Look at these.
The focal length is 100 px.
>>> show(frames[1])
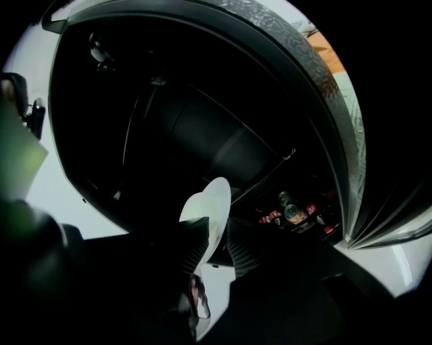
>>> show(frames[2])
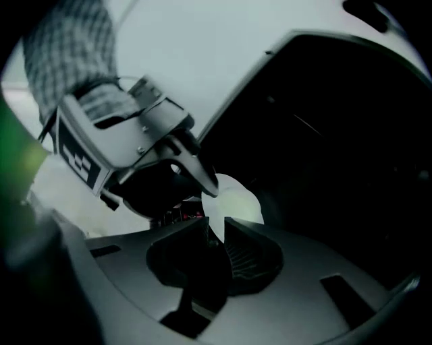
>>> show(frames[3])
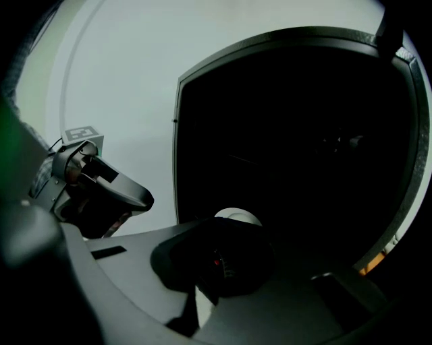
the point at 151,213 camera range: 54.0 cm
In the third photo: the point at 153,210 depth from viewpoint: 54.2 cm
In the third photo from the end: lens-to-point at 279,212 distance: 37.2 cm
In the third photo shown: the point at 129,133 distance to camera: 33.5 cm
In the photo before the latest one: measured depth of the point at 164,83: 29.6 cm
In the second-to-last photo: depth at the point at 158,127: 8.5 cm
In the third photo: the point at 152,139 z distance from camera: 41.0 cm
